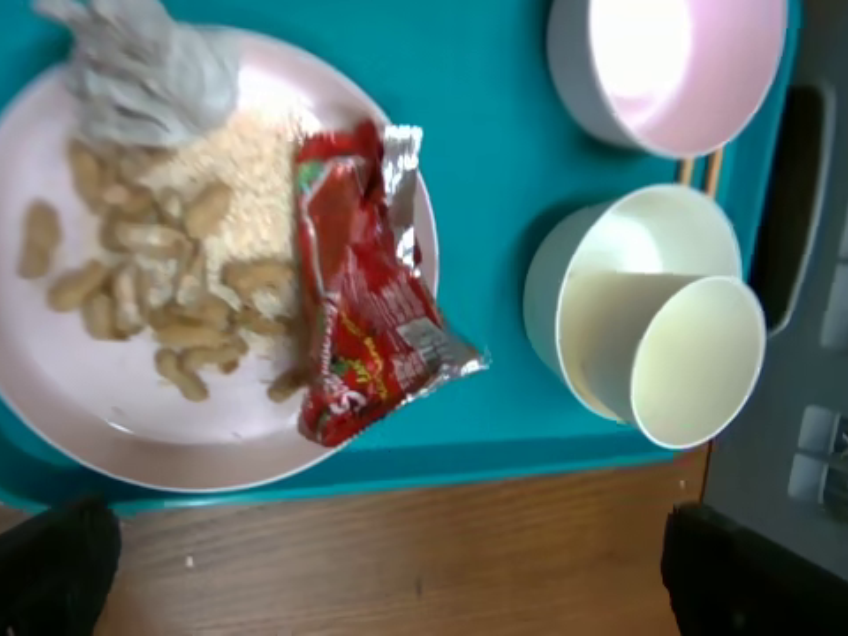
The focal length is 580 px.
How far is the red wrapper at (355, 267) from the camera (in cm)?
23.4
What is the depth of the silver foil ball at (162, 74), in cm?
18.7
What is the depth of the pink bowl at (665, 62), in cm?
29.0
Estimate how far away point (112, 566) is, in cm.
9.5
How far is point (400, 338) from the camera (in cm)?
23.8
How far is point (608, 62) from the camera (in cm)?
29.3
